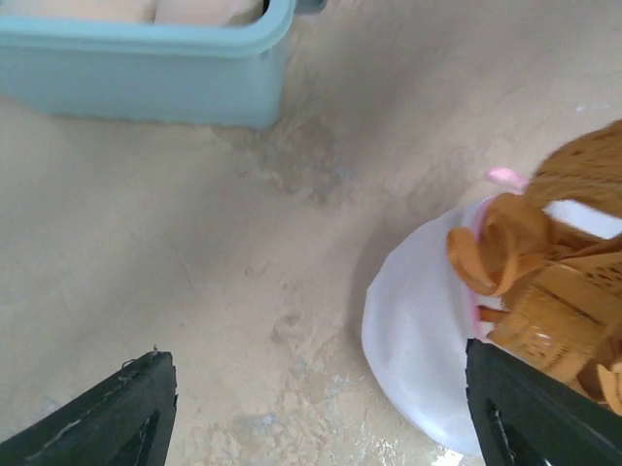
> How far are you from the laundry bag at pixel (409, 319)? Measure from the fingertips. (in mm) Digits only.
168
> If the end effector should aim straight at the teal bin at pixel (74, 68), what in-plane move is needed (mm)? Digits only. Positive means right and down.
[-175, -63]
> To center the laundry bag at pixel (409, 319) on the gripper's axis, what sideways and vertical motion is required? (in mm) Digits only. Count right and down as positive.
[62, 87]
